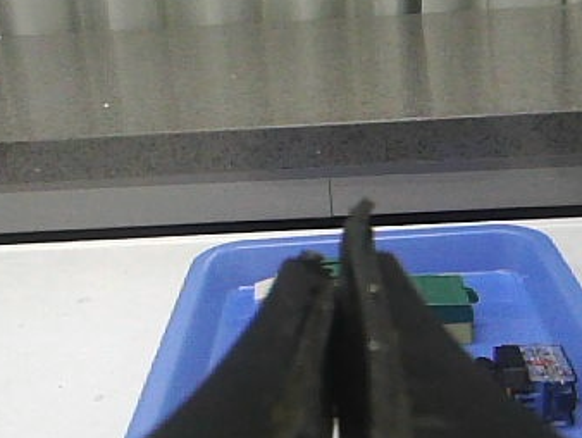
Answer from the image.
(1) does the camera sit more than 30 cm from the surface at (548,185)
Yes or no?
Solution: yes
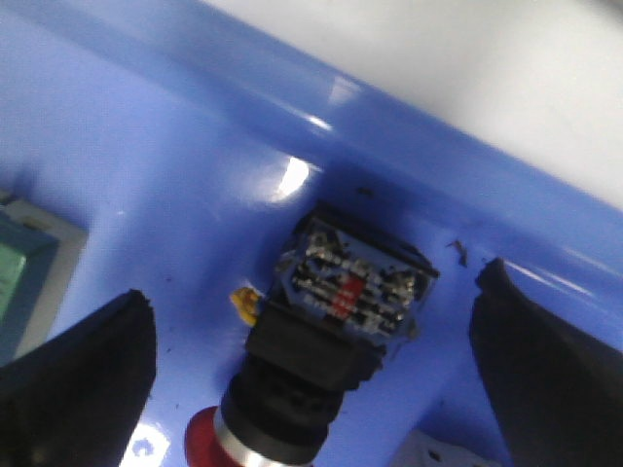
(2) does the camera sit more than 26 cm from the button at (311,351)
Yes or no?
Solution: no
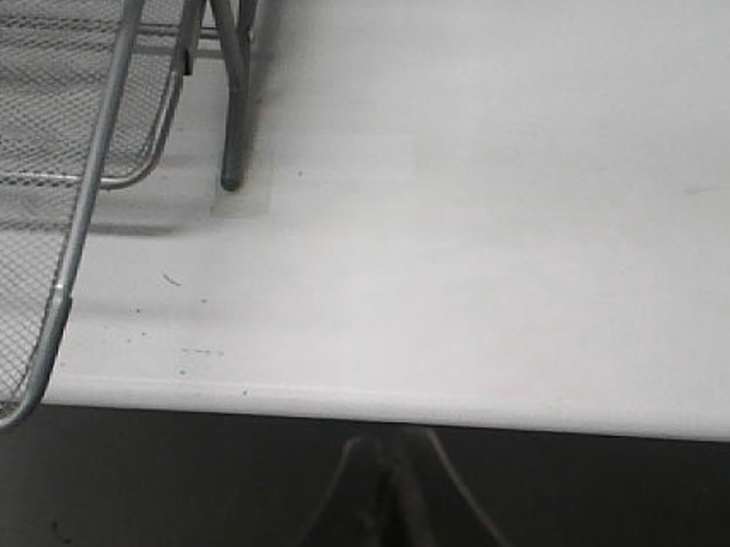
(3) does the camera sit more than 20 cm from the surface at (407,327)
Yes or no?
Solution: yes
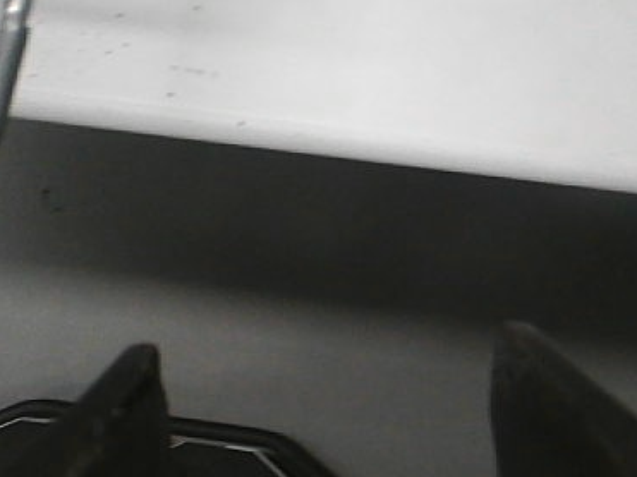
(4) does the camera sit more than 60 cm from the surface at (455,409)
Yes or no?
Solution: yes
